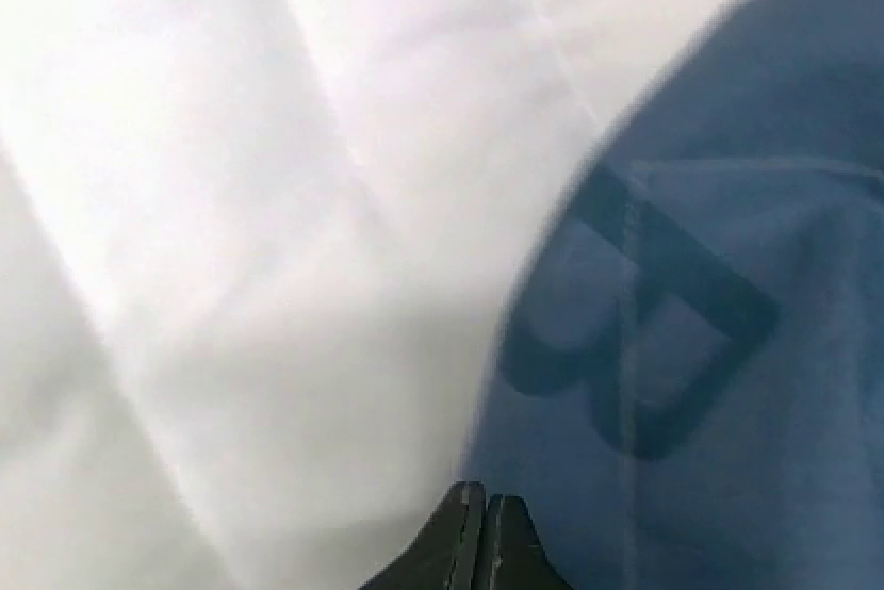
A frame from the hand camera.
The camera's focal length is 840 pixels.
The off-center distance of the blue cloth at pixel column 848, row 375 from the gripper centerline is six centimetres right.
